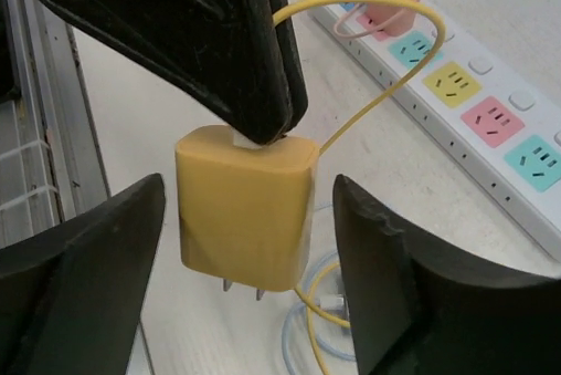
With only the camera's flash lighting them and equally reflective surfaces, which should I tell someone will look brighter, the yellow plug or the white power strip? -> the yellow plug
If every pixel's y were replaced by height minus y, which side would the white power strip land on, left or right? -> right
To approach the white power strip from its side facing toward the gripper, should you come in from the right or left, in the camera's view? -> left
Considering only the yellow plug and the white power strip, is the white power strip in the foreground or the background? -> the background
